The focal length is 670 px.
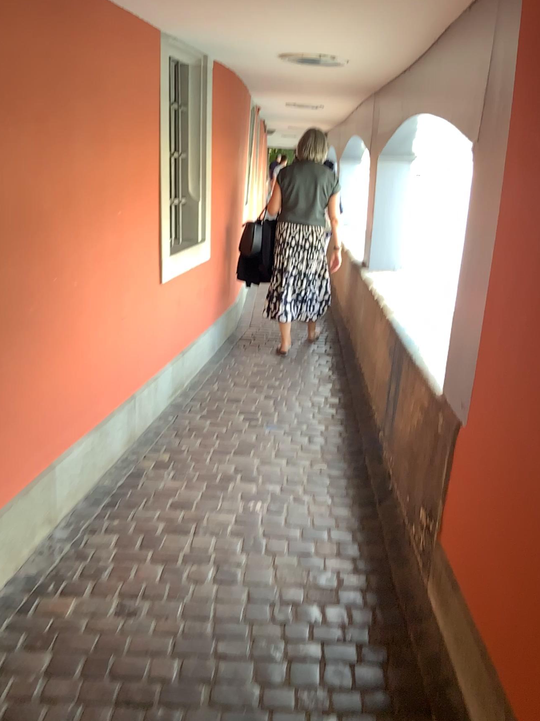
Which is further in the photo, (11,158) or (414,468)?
(414,468)

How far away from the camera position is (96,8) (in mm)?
2519

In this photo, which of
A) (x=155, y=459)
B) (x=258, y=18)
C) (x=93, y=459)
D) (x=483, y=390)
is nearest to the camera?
(x=483, y=390)

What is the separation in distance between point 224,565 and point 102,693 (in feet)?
2.27

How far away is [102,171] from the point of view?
278 cm

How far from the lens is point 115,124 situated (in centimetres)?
284

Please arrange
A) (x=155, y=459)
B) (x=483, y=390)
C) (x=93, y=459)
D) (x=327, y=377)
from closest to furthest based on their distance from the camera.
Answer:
(x=483, y=390)
(x=93, y=459)
(x=155, y=459)
(x=327, y=377)

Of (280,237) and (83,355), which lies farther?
(280,237)

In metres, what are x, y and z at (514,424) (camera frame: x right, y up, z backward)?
(0.60, -0.16, -1.63)

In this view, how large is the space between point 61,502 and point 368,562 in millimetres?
1237

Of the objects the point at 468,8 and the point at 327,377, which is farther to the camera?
the point at 327,377

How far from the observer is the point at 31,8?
2.10m

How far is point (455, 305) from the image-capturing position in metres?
2.16

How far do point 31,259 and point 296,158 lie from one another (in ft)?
9.71

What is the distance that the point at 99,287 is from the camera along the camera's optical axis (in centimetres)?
287

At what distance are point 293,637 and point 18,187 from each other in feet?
5.46

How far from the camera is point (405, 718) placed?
1.79m

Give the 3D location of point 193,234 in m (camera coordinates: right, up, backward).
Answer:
(-0.49, 0.81, -4.28)

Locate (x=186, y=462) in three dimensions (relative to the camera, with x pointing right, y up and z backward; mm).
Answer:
(-407, -498, -3266)

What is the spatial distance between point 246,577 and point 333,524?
0.52 meters

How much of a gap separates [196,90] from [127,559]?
9.56 ft

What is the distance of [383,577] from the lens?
240 centimetres

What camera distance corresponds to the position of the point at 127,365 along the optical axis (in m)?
3.32
